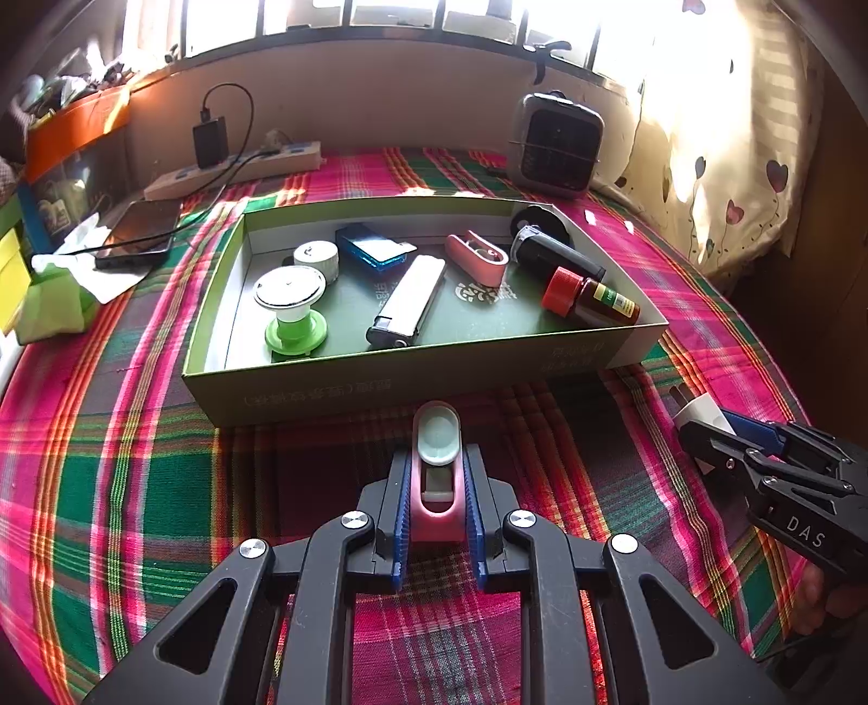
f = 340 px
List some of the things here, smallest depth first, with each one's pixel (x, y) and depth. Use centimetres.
- white round cap: [439, 440], 11.4 cm
- white round cap: [289, 292], 13.5 cm
- green and white plunger: [297, 329], 15.1 cm
- white lighter: [401, 318], 16.4 cm
- small red-capped bottle: [595, 303], 17.0 cm
- green cardboard box: [472, 337], 17.8 cm
- white round cap: [323, 256], 18.0 cm
- blue plastic case: [357, 241], 20.1 cm
- black cylindrical bottle: [536, 252], 21.1 cm
- black portable fan: [554, 146], 32.1 cm
- white power strip: [293, 158], 33.0 cm

